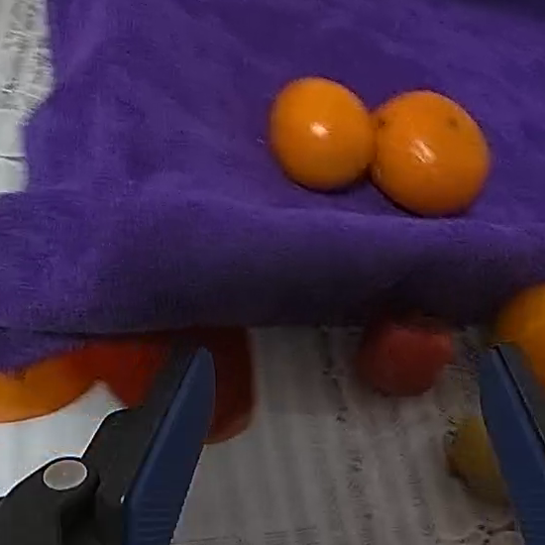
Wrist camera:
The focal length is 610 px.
> The small red fruit — how wide is it in reality? In millimeters, please.
25mm
> Estimate how far from the lens the small red fruit is. In millimeters, please.
148mm
